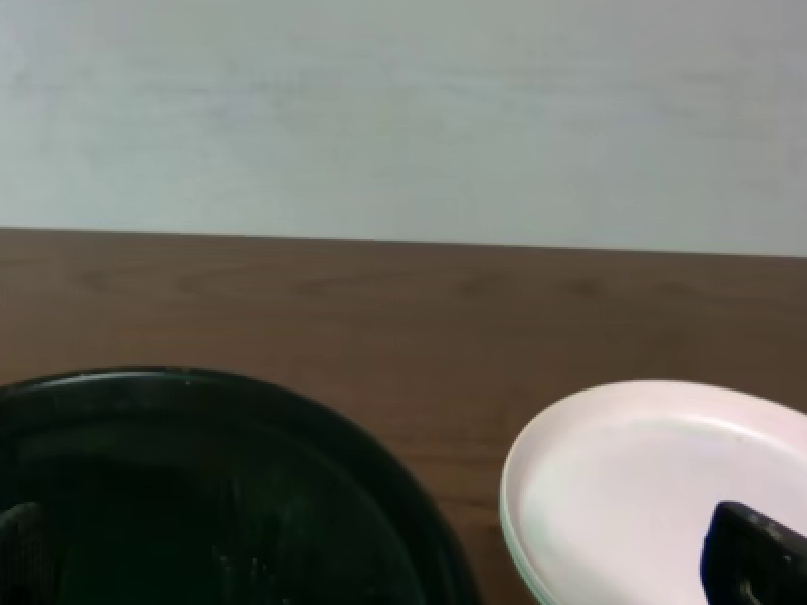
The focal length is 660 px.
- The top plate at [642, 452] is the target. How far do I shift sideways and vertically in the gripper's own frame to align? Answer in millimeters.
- Move the gripper 143mm right and 135mm down.
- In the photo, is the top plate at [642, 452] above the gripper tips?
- Yes.
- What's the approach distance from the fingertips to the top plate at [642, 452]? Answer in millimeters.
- Roughly 214mm ahead of the tips.
